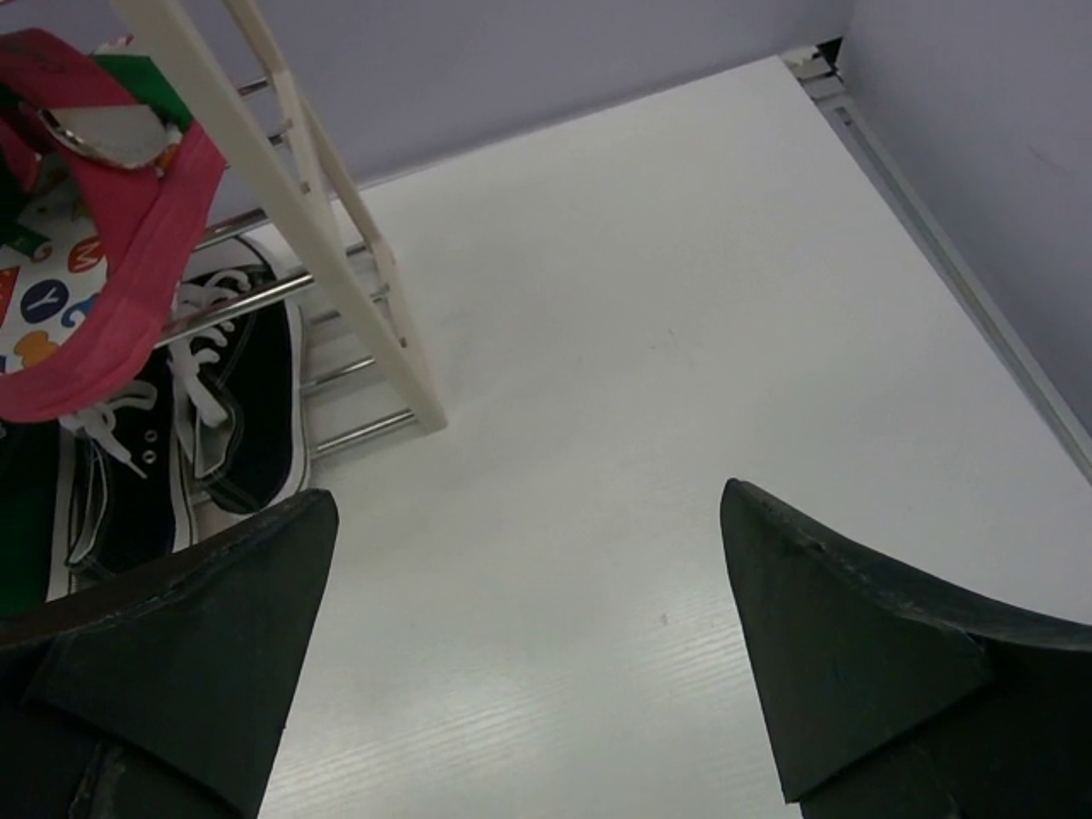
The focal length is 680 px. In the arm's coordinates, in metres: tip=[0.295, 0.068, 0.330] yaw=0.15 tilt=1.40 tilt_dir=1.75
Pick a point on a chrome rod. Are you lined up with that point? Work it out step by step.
Chrome rod: pixel (319, 383)
Where the gripper would land, going straight down: (630, 691)
Gap right in the image ≈ -0.231 m
Gap up in the image ≈ 0.236 m
Image right, in the arm's axes = (cos(yaw), sin(yaw)) = (cos(0.15), sin(0.15)) = (0.989, 0.149)
Image up, in the arm's axes = (-sin(yaw), cos(yaw)) = (-0.149, 0.989)
Move = gap right · image right + gap up · image up = -0.231 · (0.989, 0.149) + 0.236 · (-0.149, 0.989) = (-0.264, 0.199) m
New position = tip + move = (0.295, 0.068) + (-0.264, 0.199) = (0.031, 0.267) m
Distance to move = √((-0.264)² + 0.199²) = 0.331 m
Lined up (within 0.02 m)? 0.331 ≥ 0.02, so no
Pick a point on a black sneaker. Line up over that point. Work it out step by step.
Black sneaker: pixel (236, 371)
Where the gripper would land, going straight down: (630, 691)
Gap right in the image ≈ -0.248 m
Gap up in the image ≈ 0.199 m
Image right, in the arm's axes = (cos(yaw), sin(yaw)) = (cos(0.15), sin(0.15)) = (0.989, 0.149)
Image up, in the arm's axes = (-sin(yaw), cos(yaw)) = (-0.149, 0.989)
Move = gap right · image right + gap up · image up = -0.248 · (0.989, 0.149) + 0.199 · (-0.149, 0.989) = (-0.275, 0.160) m
New position = tip + move = (0.295, 0.068) + (-0.275, 0.160) = (0.020, 0.228) m
Distance to move = √((-0.275)² + 0.160²) = 0.318 m
Already lined up (within 0.02 m)? 0.318 ≥ 0.02, so no
